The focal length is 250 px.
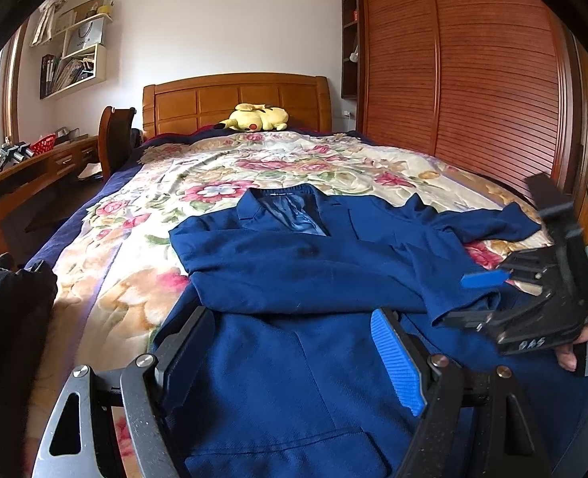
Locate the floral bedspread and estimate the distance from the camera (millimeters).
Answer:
[147, 236], 402 millimeters

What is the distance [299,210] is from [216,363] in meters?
0.32

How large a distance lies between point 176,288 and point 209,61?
72.64 inches

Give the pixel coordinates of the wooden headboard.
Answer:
[234,100]

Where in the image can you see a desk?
(31,168)

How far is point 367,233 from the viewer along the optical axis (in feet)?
1.33

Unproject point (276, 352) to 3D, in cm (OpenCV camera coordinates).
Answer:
(-1.5, 9.7, 19.5)

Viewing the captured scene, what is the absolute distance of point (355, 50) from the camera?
59.99 inches

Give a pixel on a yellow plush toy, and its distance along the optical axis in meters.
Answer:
(256, 117), 1.449 meters

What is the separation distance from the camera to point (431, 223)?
15.71 inches

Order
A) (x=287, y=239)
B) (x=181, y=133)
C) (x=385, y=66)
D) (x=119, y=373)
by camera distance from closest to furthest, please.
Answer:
(x=119, y=373) < (x=287, y=239) < (x=385, y=66) < (x=181, y=133)

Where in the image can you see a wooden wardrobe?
(478,80)

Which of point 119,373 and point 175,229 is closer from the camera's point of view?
point 119,373

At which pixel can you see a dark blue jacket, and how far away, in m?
[298, 364], 0.186 m

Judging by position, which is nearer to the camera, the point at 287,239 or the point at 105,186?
the point at 287,239

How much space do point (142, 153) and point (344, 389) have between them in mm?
1513

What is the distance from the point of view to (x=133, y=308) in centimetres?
24.3

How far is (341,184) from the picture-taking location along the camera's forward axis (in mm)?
672

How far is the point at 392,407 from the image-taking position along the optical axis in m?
0.14

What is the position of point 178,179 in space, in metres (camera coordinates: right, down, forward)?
(-0.376, -0.199, 0.728)

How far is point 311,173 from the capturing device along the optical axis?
0.76m

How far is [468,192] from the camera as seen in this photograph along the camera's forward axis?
632mm

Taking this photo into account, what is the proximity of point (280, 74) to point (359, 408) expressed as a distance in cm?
199.9
